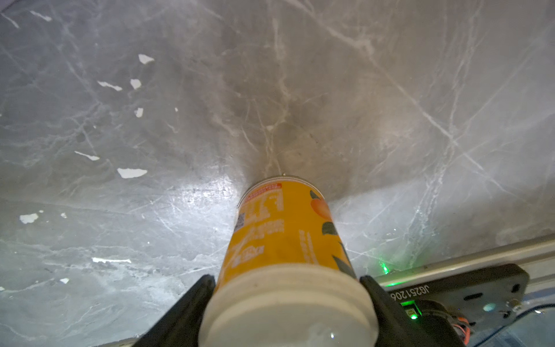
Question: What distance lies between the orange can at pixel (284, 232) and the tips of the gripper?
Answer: 32 mm.

